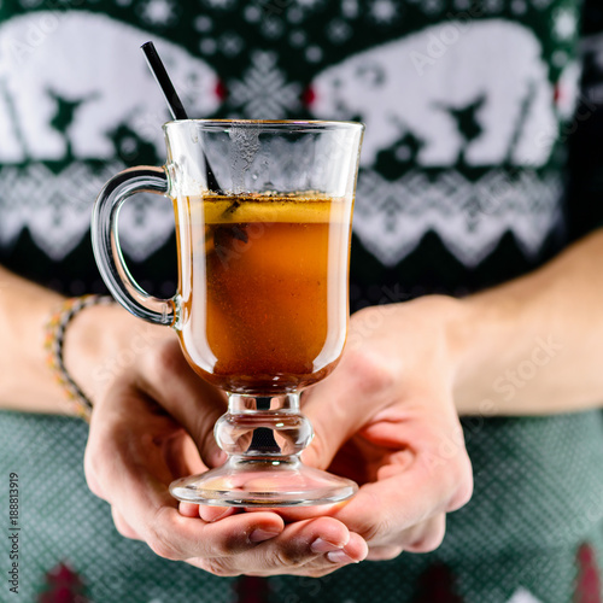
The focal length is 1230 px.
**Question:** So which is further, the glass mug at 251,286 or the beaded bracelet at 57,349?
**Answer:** The beaded bracelet, it's more distant.

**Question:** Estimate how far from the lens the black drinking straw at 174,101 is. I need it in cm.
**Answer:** Its depth is about 49.8 centimeters.

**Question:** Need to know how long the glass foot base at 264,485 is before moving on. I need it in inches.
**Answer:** Around 2.8 inches, longest side.

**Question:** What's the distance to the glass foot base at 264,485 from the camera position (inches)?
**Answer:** Depth: 18.3 inches.

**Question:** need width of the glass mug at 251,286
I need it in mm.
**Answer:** 88 millimeters or so.

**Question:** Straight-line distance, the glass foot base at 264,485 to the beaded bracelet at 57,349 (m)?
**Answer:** Close to 0.152 meters.

